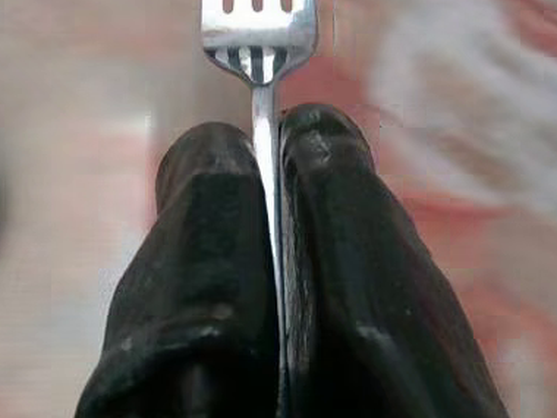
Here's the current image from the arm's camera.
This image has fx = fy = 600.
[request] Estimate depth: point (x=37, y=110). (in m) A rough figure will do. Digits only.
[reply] 0.15
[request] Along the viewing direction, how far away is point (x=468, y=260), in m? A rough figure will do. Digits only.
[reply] 0.15
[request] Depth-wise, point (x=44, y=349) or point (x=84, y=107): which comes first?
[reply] point (x=44, y=349)
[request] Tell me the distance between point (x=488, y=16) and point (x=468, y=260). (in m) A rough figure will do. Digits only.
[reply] 0.10
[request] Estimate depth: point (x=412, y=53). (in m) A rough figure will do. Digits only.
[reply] 0.19
